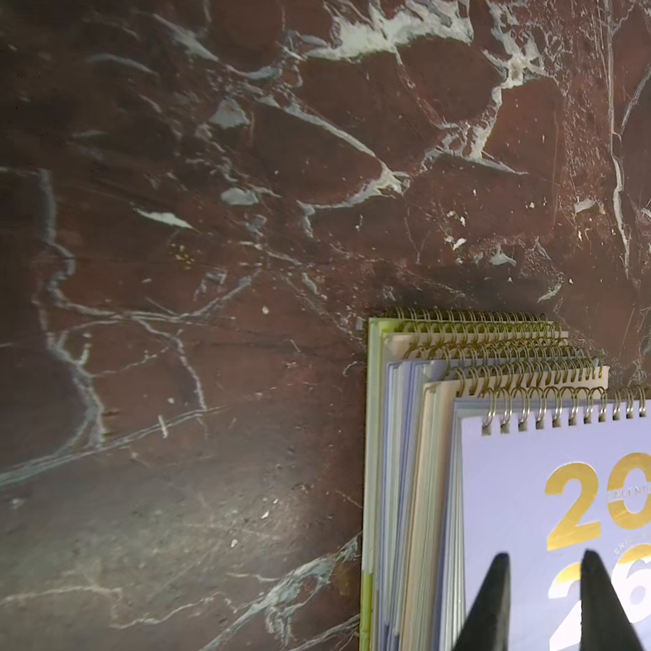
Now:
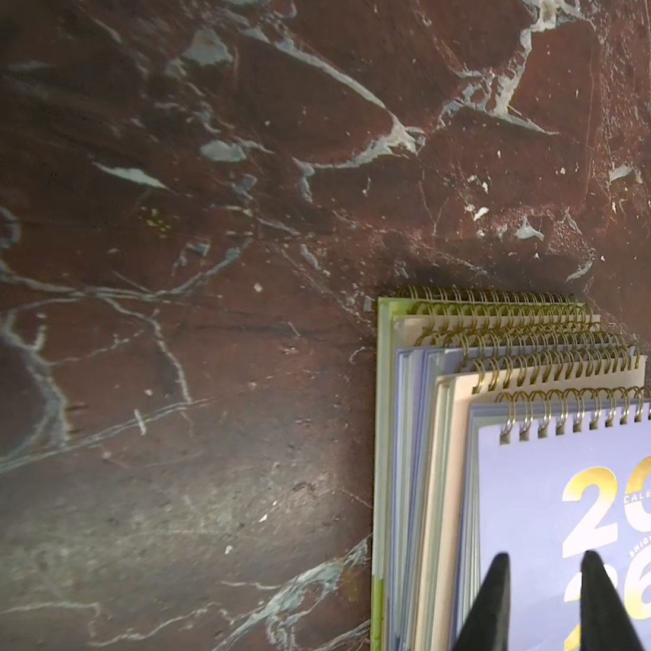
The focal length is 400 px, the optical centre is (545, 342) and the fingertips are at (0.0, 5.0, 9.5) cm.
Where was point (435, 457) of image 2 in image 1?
[422, 457]
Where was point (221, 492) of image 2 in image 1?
[229, 490]
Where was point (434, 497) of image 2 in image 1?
[421, 494]
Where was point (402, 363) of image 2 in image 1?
[392, 373]
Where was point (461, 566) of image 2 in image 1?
[446, 556]
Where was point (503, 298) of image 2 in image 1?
[480, 317]
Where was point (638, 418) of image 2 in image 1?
[616, 416]
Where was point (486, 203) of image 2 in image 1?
[464, 234]
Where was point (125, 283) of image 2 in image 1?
[155, 307]
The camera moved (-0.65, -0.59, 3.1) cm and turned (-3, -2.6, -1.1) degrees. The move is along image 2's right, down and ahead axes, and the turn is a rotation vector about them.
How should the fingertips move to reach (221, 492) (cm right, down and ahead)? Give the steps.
Match in image 1: (229, 490)
Lens distortion: small
Without the rotation = (229, 490) rotated by (3, 2.6, 1.1) degrees = (260, 457)
Disparity in x = 260 - 221 = 39 px
Pixels from centre = 260 - 545 = -285 px
Depth = (focal length · move right - pixels from centre · move ahead) / disparity = (400 · (-0.65) - (-285) · 3.1) / 39 = (-260 - (-883.5)) / 39 = 623.5 / 39 = 16.0 cm
Right of the camera ≈ -13.0 cm
Down from the camera ≈ 5.7 cm
From the fingertips = (right, down, depth) - fingertips = (-13.0, 5.7, 16.0) - (0.0, 5.0, 9.5) = (-13.0, 0.7, 6.5) cm
Between the fingers? no
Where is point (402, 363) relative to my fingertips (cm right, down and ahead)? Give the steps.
Match in image 1: (392, 373)
Lens distortion: small
Without the rotation = (392, 373) rotated by (3, 2.6, 1.1) degrees = (412, 349)
Disparity in y = 349 - 363 = -14 px
Pixels from centre = 349 - 342 = 7 px
Depth = (focal length · move down - pixels from centre · move ahead) / disparity = (400 · (-0.59) - 7 · 3.1) / (-14) = (-236 - 21.7) / (-14) = -257.7 / (-14) = 18.4 cm
Right of the camera = (x - centre x) · depth / focal length = (402 - 545) · 18.4 / 400 = -6.6 cm
Down from the camera = (y - centre y) · depth / focal length = (363 - 342) · 18.4 / 400 = 1.0 cm
From the fingertips = (right, down, depth) - fingertips = (-6.6, 1.0, 18.4) - (0.0, 5.0, 9.5) = (-6.6, -4.0, 8.9) cm
Between the fingers? no
